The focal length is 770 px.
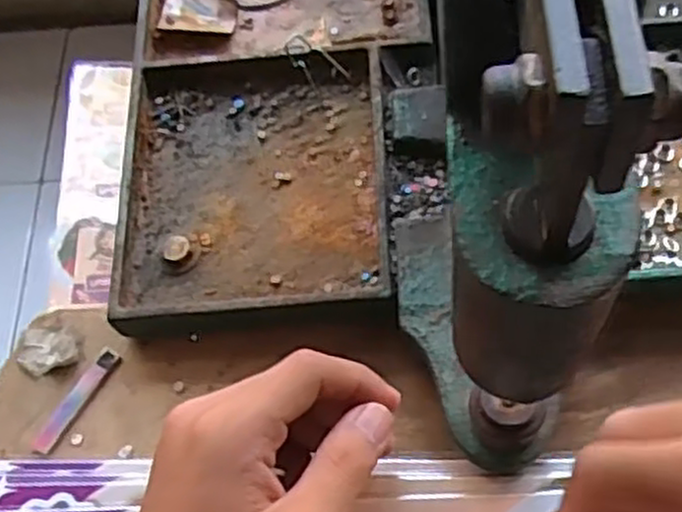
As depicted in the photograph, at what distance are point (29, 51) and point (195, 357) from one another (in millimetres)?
1705

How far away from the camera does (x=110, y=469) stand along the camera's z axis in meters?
0.356

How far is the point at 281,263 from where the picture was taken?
1.240 feet

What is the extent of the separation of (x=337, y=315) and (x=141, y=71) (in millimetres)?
176

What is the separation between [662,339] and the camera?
351 mm

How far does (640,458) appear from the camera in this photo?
0.697ft

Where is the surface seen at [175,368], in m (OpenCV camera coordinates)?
(-0.078, 0.054, 0.378)

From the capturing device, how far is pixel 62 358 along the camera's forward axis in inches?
14.93

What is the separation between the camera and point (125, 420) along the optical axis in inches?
14.59

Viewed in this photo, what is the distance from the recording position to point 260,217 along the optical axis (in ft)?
1.285

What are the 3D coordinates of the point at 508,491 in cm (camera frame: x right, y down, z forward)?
(6.9, 9.8, 31.1)

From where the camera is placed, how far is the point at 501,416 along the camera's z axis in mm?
284

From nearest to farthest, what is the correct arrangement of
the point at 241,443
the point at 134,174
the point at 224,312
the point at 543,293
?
1. the point at 543,293
2. the point at 241,443
3. the point at 224,312
4. the point at 134,174

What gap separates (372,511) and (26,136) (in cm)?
179.4

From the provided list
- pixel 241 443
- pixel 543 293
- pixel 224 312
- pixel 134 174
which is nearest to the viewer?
pixel 543 293

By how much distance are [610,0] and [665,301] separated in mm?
279

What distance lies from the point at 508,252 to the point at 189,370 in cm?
25.0

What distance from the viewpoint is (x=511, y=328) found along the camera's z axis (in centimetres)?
19.4

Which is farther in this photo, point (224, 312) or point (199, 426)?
point (224, 312)

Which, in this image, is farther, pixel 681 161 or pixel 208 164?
pixel 208 164

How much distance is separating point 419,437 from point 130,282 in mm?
156

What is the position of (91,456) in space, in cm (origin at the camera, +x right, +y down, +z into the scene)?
(-11.5, 9.3, 36.8)

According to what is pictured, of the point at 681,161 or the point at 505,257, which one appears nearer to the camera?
the point at 505,257
